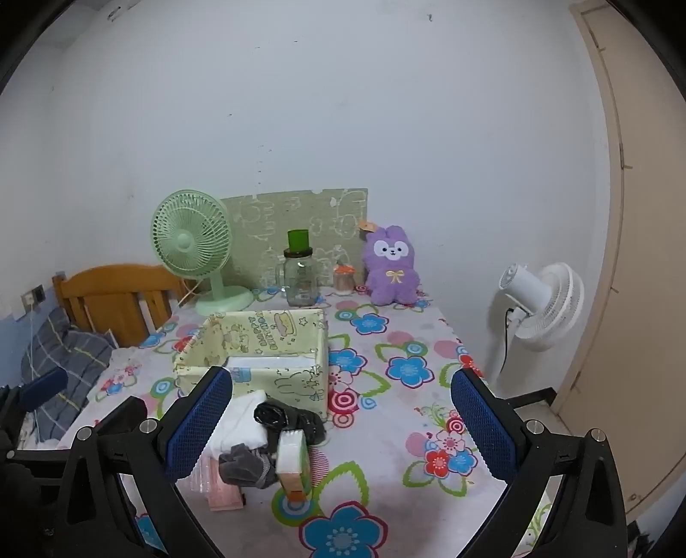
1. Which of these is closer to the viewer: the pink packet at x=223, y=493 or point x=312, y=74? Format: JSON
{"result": "pink packet at x=223, y=493"}
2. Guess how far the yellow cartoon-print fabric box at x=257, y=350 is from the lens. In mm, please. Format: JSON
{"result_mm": 436}
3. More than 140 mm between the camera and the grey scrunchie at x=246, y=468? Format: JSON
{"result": true}
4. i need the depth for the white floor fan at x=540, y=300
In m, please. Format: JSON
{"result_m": 0.601}
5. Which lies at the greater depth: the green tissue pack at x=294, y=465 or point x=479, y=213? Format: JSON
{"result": "point x=479, y=213"}
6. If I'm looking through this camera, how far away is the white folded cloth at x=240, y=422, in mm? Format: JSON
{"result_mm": 255}
